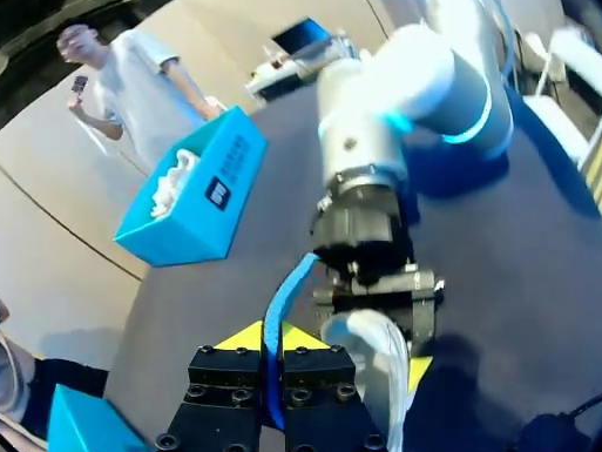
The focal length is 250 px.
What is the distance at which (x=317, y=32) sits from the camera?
1.36 metres

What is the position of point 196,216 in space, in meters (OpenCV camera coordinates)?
(-0.181, -0.017, 0.404)

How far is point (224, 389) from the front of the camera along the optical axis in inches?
2.74

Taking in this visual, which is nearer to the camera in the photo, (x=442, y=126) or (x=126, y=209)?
(x=442, y=126)

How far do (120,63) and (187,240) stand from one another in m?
0.92

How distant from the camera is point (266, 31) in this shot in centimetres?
170.2

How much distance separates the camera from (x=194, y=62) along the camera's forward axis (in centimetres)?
177.6

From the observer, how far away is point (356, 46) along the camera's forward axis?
5.411 feet

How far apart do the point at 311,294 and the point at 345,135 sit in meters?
0.20

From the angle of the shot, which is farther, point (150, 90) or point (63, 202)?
point (63, 202)

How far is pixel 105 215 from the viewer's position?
4.272 ft

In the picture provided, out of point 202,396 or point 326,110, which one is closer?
point 202,396

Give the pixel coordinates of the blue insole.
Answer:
(278, 298)

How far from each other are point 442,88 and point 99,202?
6.084ft

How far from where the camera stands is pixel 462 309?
21.2cm

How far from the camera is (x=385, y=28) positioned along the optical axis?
142.4 centimetres

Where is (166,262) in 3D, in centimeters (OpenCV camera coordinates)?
(-32.0, 8.8, 52.6)

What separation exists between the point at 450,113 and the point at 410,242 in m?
0.16
